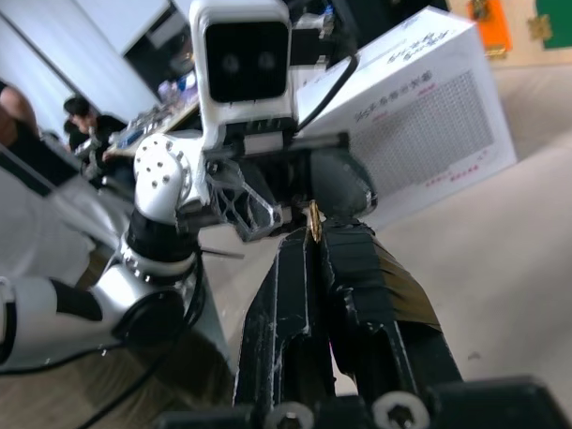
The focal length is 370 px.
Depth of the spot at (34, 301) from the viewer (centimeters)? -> about 27.8 centimeters
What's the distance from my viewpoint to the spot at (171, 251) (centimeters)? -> about 32.4 centimeters
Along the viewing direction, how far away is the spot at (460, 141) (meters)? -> about 0.337 meters
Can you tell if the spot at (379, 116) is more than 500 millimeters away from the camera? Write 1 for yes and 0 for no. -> 0
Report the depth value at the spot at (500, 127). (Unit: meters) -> about 0.330 meters
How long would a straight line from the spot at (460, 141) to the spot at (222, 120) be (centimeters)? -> about 23.9 centimeters
